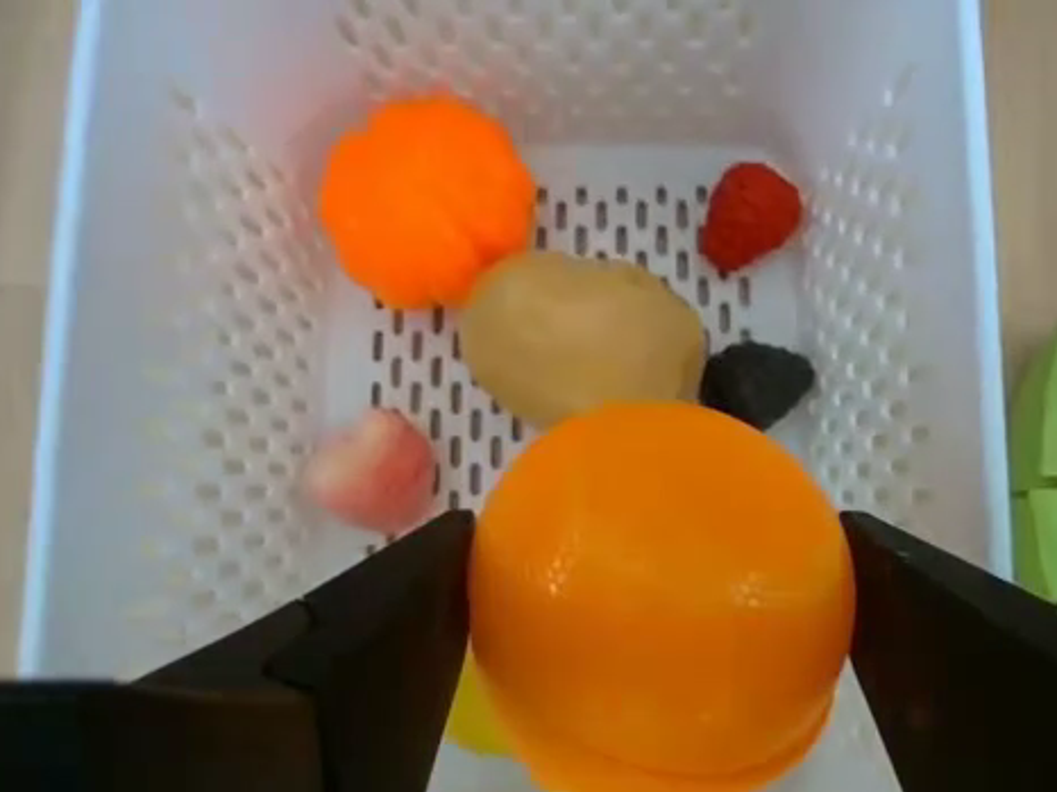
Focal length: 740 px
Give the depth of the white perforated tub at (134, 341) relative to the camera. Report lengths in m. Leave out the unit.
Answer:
0.136
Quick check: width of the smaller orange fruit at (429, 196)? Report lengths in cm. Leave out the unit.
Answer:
5.0
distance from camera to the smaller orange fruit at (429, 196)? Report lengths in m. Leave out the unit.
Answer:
0.163
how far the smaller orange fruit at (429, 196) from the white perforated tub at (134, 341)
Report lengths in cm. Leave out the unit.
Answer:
6.6
